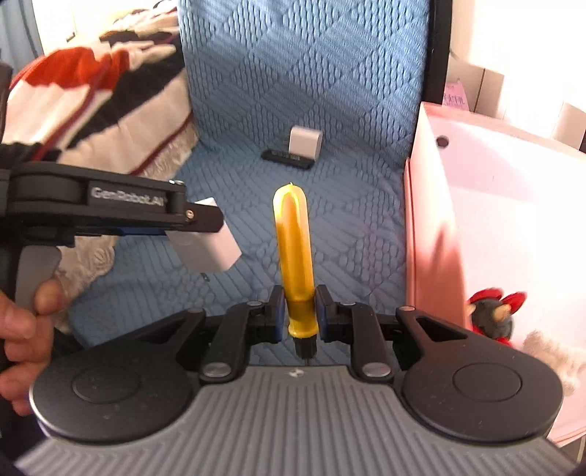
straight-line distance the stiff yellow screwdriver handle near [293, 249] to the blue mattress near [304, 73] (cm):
30
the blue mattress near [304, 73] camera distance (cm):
32
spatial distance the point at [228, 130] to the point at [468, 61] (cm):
36
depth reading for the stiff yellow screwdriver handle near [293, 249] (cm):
12
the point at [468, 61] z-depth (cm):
23
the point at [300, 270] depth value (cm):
12
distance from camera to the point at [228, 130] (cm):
40
